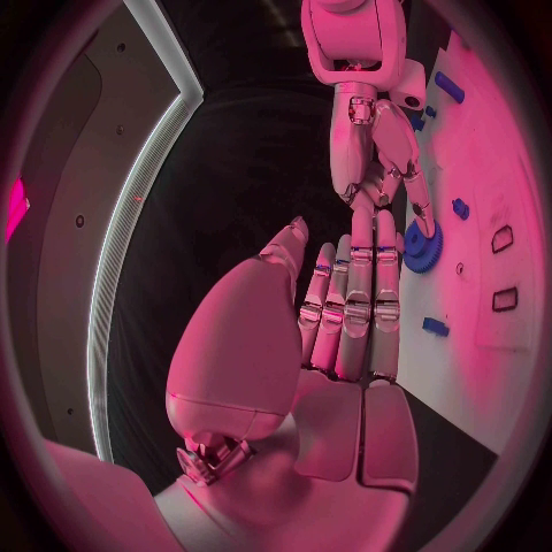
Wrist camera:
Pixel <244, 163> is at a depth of 28.4in.
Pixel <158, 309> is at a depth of 27.1in.
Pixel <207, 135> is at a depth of 33.4in.
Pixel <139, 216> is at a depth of 34.5in.
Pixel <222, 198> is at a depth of 28.0in.
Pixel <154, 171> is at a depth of 35.1in.
